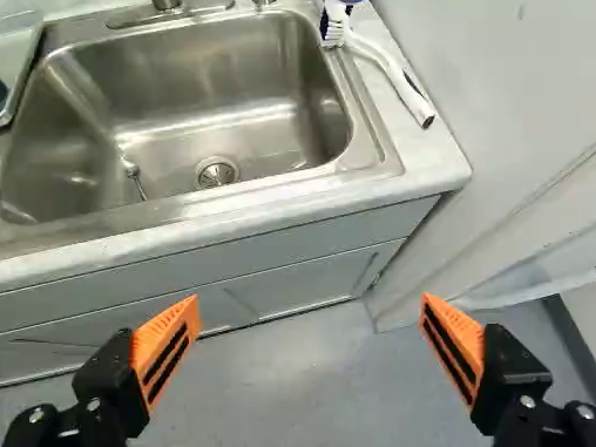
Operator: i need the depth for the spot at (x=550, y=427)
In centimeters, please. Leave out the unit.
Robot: 9.2
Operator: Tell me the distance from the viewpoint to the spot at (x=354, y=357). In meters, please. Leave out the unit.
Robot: 1.067
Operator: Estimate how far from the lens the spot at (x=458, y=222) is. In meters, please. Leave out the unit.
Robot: 0.444
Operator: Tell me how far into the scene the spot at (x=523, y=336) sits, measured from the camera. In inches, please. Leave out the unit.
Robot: 42.3
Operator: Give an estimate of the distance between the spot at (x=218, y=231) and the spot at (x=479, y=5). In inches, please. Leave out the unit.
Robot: 16.3
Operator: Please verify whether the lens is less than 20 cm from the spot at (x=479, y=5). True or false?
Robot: false
